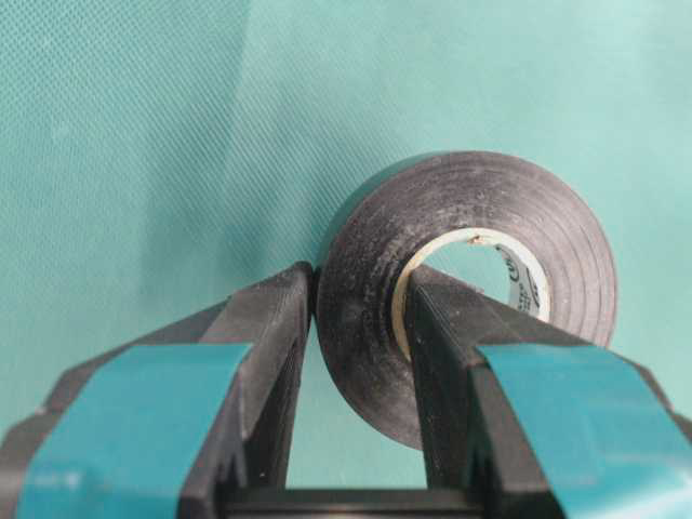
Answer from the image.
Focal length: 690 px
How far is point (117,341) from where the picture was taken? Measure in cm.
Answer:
Roughly 19.6 centimetres.
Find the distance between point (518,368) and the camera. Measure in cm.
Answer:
8.3 centimetres.
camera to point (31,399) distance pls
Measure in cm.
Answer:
It's roughly 19.2 centimetres from the lens.
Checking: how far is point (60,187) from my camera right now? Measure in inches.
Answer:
Depth: 7.3 inches.
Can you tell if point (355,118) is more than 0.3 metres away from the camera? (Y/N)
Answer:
N
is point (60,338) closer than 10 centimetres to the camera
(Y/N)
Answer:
N
